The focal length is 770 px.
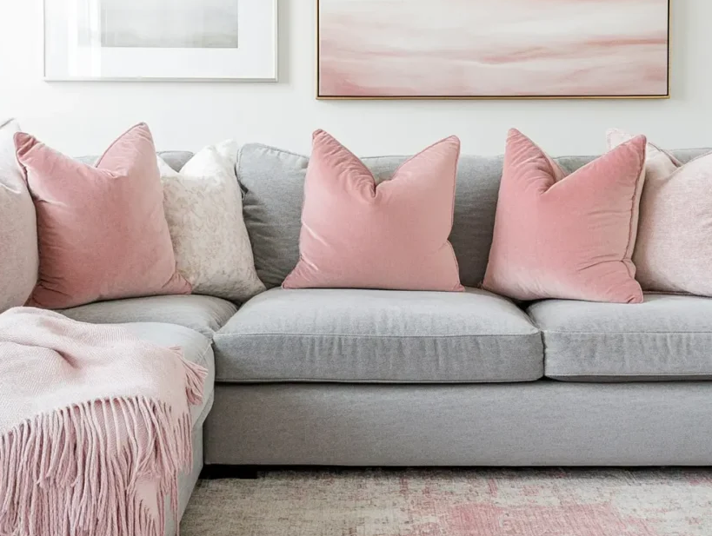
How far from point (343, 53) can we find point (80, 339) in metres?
1.72

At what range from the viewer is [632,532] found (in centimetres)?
173

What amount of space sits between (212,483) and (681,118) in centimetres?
222

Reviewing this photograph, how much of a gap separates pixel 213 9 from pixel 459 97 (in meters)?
1.00

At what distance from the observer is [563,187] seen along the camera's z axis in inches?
89.3

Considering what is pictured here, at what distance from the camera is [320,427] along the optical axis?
77.7 inches

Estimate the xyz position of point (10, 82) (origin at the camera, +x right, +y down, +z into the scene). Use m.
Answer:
(-1.34, -0.72, 2.95)

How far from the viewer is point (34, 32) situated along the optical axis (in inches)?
115

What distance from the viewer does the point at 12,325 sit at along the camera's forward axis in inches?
62.1

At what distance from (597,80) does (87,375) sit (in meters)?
2.29

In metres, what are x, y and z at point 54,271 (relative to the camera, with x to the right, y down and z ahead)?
(-0.83, 0.01, 2.09)

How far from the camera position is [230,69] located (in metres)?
2.93

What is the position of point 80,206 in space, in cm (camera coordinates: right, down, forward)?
(-76, -17, 209)

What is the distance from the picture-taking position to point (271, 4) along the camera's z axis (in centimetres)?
290

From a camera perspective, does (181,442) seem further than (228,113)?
No

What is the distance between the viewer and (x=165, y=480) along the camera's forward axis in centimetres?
129

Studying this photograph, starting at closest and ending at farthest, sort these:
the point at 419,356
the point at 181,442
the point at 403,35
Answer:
1. the point at 181,442
2. the point at 419,356
3. the point at 403,35

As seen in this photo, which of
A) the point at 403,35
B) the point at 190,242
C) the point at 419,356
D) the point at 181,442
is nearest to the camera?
the point at 181,442

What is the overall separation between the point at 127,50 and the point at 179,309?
1329mm

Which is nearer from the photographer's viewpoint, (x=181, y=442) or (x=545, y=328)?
(x=181, y=442)

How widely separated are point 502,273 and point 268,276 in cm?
78

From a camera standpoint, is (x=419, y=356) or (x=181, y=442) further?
(x=419, y=356)

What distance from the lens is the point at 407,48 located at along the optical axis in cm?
292
